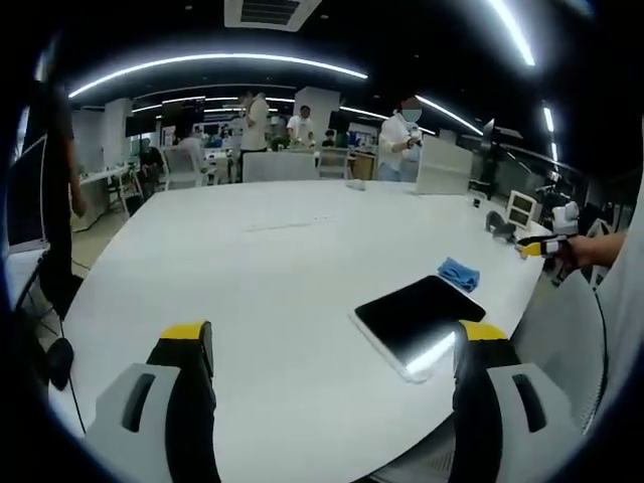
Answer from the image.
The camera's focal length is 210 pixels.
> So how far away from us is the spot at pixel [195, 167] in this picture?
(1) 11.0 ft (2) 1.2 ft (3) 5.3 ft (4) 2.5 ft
(3)
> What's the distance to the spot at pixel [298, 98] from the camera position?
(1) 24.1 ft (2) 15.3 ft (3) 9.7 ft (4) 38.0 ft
(2)
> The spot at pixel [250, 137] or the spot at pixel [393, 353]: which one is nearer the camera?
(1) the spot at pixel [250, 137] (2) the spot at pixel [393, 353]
(2)
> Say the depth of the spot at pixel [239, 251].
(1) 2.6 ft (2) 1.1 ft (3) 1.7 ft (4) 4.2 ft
(3)
